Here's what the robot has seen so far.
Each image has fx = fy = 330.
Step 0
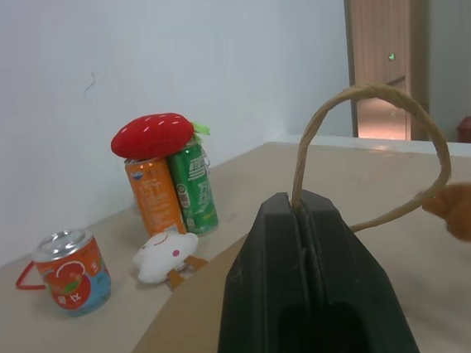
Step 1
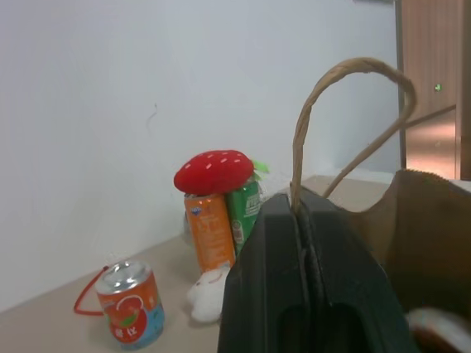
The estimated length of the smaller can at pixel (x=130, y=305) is 10.6 centimeters.
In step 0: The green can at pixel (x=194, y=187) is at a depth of 49.7 centimeters.
